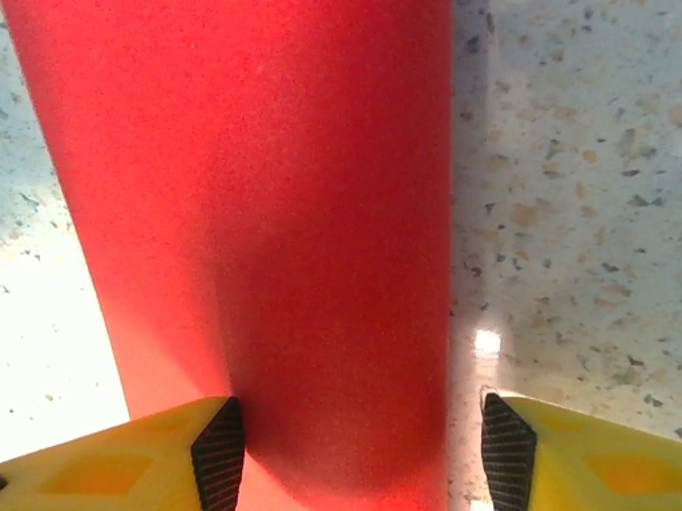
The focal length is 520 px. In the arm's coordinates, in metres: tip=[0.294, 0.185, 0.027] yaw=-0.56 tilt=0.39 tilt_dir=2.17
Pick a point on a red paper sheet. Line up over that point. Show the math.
Red paper sheet: pixel (237, 64)
Spot straight below the gripper: (365, 418)
Error right in the image ≈ -0.019 m
Error up in the image ≈ 0.062 m
Image right, in the arm's axes = (cos(yaw), sin(yaw)) = (cos(-0.56), sin(-0.56)) = (0.847, -0.531)
Image up, in the arm's axes = (-sin(yaw), cos(yaw)) = (0.531, 0.847)
Move = error right × image right + error up × image up = -0.019 × (0.847, -0.531) + 0.062 × (0.531, 0.847) = (0.017, 0.063) m
New position = tip + move = (0.294, 0.185) + (0.017, 0.063) = (0.311, 0.248) m
Length of the move = √(0.017² + 0.063²) = 0.065 m
Lined up before the move (within 0.02 m)? 0.065 ≥ 0.02, so no
